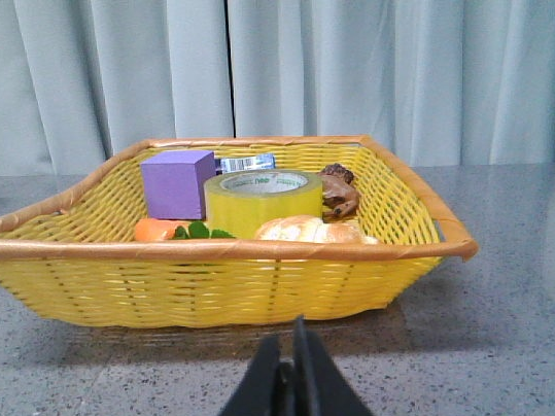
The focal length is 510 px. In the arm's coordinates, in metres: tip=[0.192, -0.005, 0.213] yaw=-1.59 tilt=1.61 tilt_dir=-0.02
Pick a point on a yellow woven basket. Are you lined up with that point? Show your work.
Yellow woven basket: pixel (213, 279)
Where the gripper would land, going straight down: below the image
Error right in the image: about -0.045 m
Error up in the image: about 0.156 m
Image right, in the arm's axes = (cos(yaw), sin(yaw)) = (cos(-1.59), sin(-1.59)) = (-0.019, -1.000)
Image up, in the arm's axes = (-sin(yaw), cos(yaw)) = (1.000, -0.019)
Move = error right * image right + error up * image up = -0.045 * (-0.019, -1.000) + 0.156 * (1.000, -0.019) = (0.157, 0.042) m
Goal = tip + move = (0.192, -0.005) + (0.157, 0.042) = (0.349, 0.037) m
Length of the move = sqrt(0.157^2 + 0.042^2) = 0.163 m
Lined up (within 0.02 m)? 0.163 >= 0.02, so no
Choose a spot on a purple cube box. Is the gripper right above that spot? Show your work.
Purple cube box: pixel (178, 184)
Where the gripper would land, going straight down: below the image
Error right in the image: about -0.113 m
Error up in the image: about 0.399 m
Image right, in the arm's axes = (cos(yaw), sin(yaw)) = (cos(-1.59), sin(-1.59)) = (-0.019, -1.000)
Image up, in the arm's axes = (-sin(yaw), cos(yaw)) = (1.000, -0.019)
Move = error right * image right + error up * image up = -0.113 * (-0.019, -1.000) + 0.399 * (1.000, -0.019) = (0.401, 0.105) m
Goal = tip + move = (0.192, -0.005) + (0.401, 0.105) = (0.593, 0.100) m
Length of the move = sqrt(0.401^2 + 0.105^2) = 0.415 m
Lined up (within 0.02 m)? 0.415 >= 0.02, so no
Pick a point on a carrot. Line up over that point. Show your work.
Carrot: pixel (162, 230)
Where the gripper would land, going straight down: below the image
Error right in the image: about -0.096 m
Error up in the image: about 0.255 m
Image right, in the arm's axes = (cos(yaw), sin(yaw)) = (cos(-1.59), sin(-1.59)) = (-0.019, -1.000)
Image up, in the arm's axes = (-sin(yaw), cos(yaw)) = (1.000, -0.019)
Move = error right * image right + error up * image up = -0.096 * (-0.019, -1.000) + 0.255 * (1.000, -0.019) = (0.257, 0.091) m
Goal = tip + move = (0.192, -0.005) + (0.257, 0.091) = (0.449, 0.086) m
Length of the move = sqrt(0.257^2 + 0.091^2) = 0.273 m
Lined up before the move (within 0.02 m)? 0.273 >= 0.02, so no
